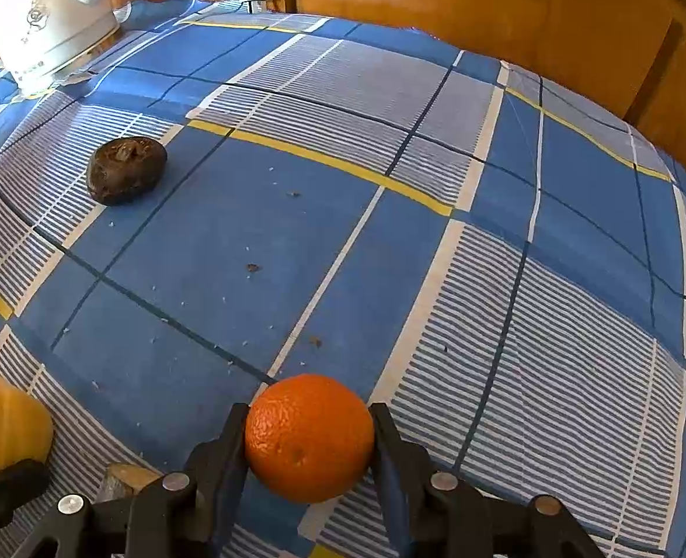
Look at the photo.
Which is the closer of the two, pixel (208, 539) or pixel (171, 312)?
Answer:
Pixel (208, 539).
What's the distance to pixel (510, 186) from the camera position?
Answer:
About 7.1 inches.
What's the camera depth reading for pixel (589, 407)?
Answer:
About 4.8 inches.
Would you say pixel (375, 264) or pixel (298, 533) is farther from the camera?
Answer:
Pixel (375, 264).
